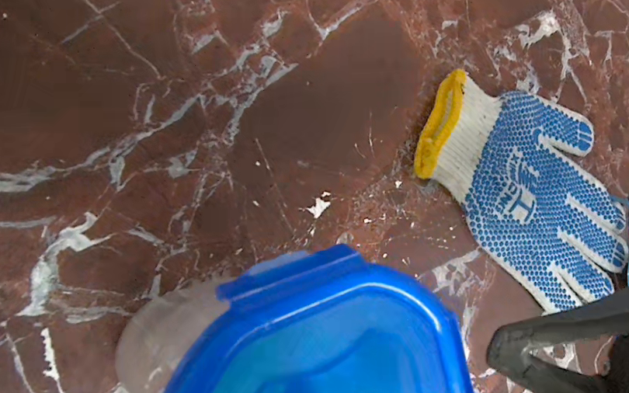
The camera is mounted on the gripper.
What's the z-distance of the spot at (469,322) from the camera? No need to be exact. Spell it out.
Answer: thirteen inches
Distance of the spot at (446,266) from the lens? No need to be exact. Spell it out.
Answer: thirteen inches
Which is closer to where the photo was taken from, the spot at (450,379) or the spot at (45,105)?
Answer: the spot at (450,379)
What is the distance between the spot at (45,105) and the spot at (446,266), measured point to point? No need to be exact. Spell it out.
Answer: eight inches
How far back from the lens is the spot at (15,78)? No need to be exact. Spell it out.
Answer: ten inches
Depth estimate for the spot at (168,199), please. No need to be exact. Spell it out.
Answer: eleven inches
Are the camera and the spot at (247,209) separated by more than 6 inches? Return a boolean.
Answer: true
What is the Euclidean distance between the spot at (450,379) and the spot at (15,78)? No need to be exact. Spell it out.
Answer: eight inches
